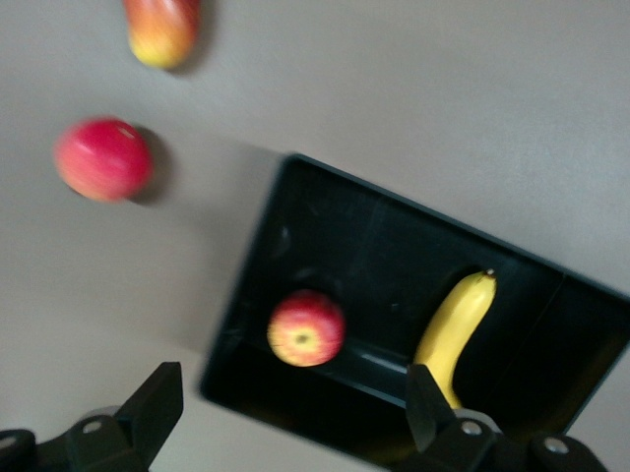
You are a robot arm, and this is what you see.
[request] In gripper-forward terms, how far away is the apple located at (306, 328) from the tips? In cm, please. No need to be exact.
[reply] 19 centimetres
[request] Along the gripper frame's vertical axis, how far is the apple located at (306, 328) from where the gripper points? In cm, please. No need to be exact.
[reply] down: 4 centimetres
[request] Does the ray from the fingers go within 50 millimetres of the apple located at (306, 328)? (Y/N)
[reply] Y
